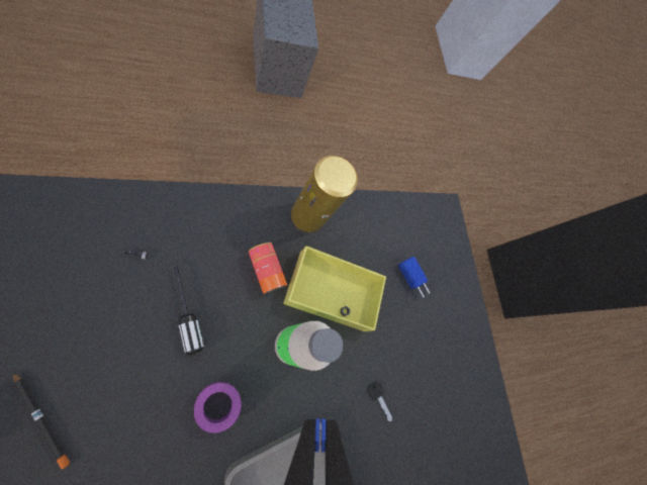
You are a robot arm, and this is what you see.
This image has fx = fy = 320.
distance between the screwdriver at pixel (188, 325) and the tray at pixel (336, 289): 7.9 inches.
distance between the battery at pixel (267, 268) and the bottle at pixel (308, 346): 5.6 inches.
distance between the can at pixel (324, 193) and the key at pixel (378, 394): 11.2 inches.
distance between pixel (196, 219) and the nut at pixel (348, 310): 9.7 inches.
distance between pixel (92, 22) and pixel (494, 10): 75.8 inches.
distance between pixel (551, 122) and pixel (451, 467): 98.9 inches.
